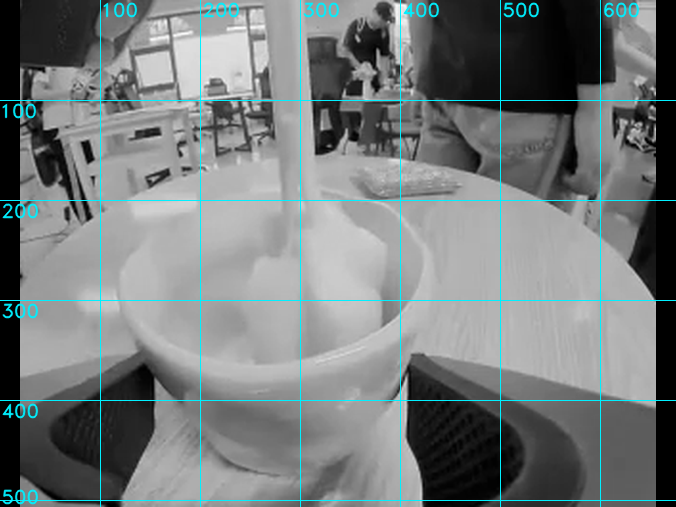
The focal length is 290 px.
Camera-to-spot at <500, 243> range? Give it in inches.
10.4in
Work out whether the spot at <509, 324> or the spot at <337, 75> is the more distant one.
the spot at <337, 75>
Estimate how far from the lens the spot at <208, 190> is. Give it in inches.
14.9in
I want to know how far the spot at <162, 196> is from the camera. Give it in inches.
14.1in
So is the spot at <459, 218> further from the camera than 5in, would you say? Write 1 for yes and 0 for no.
1
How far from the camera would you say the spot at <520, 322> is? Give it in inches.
7.3in
